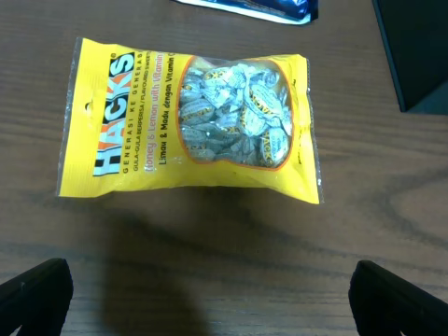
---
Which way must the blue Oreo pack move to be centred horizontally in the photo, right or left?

left

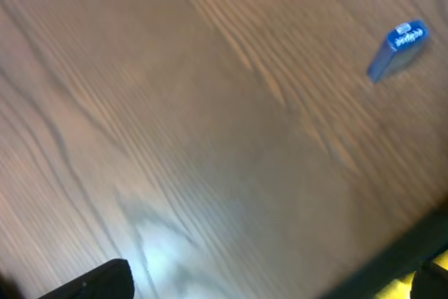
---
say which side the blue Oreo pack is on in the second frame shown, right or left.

right

